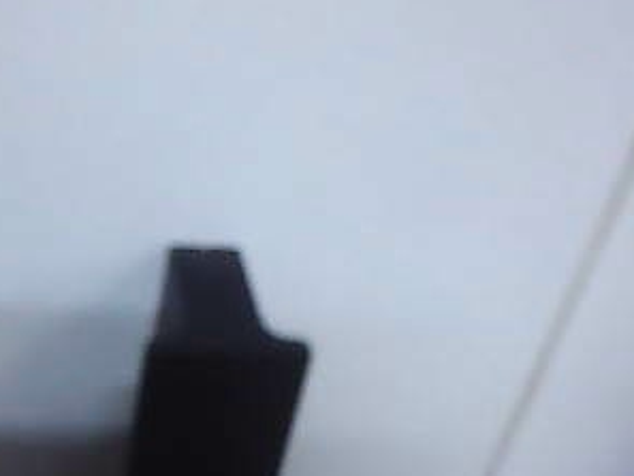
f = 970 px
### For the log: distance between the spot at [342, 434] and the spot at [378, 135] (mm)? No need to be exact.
around 35 mm

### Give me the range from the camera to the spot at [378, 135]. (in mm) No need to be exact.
around 82 mm

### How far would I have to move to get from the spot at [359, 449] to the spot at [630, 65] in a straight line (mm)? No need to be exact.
around 47 mm

